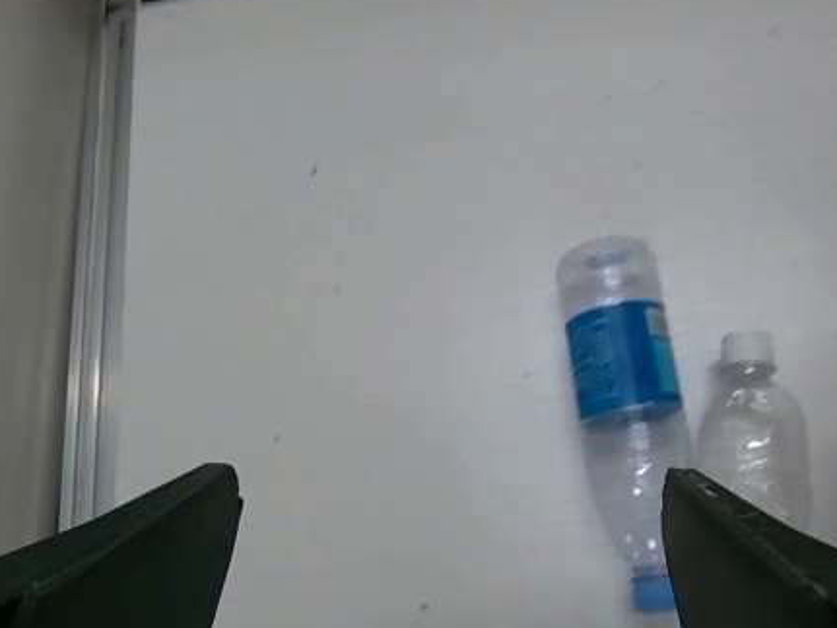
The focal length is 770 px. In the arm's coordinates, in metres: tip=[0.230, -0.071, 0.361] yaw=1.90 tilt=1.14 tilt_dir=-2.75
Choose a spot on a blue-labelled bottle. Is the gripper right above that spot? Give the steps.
Blue-labelled bottle: pixel (620, 391)
Where the gripper would land: (537, 563)
Offset right in the image ≈ 0.053 m
Offset up in the image ≈ 0.094 m
Image right, in the arm's axes = (cos(yaw), sin(yaw)) = (cos(1.90), sin(1.90)) = (-0.323, 0.946)
Image up, in the arm's axes = (-sin(yaw), cos(yaw)) = (-0.946, -0.323)
Move = offset right · image right + offset up · image up = 0.053 · (-0.323, 0.946) + 0.094 · (-0.946, -0.323) = (-0.106, 0.020) m
Goal = tip + move = (0.230, -0.071) + (-0.106, 0.020) = (0.124, -0.051) m
Length of the move = √((-0.106)² + 0.020²) = 0.108 m
Lined up (within 0.02 m)? 0.108 ≥ 0.02, so no
